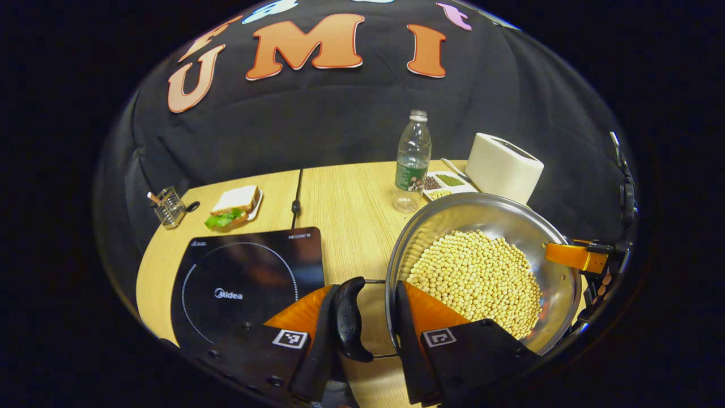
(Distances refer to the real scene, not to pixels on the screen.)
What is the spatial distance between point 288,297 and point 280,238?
106mm

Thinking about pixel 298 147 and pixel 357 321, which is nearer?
pixel 357 321

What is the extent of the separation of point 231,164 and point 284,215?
371mm

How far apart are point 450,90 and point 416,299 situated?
0.65m

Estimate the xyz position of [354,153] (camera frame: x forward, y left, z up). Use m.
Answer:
(0.566, 0.023, 0.190)

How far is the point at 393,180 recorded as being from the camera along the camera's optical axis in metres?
0.48

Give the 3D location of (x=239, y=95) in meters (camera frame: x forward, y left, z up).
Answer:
(0.352, 0.366, 0.376)

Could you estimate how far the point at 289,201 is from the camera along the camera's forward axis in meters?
0.41

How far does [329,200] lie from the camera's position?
407mm

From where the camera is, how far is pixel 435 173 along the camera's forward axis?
48.5 cm

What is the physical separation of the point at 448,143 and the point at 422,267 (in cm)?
56.9

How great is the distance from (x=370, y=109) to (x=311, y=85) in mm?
193

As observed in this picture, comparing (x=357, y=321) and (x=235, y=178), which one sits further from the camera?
(x=235, y=178)

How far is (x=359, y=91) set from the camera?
42.2cm

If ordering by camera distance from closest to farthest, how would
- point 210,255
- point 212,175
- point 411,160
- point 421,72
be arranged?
1. point 210,255
2. point 411,160
3. point 421,72
4. point 212,175

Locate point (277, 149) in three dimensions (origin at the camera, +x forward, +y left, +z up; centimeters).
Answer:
(51.3, 27.0, 20.5)

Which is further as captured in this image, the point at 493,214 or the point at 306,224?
the point at 306,224

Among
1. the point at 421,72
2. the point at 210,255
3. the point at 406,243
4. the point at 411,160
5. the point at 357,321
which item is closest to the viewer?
the point at 357,321

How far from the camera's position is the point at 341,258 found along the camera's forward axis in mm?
275

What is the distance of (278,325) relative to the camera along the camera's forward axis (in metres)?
0.07

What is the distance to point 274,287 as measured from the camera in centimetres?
17.9

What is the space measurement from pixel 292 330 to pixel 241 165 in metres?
0.63

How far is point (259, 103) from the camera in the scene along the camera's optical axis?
403 mm
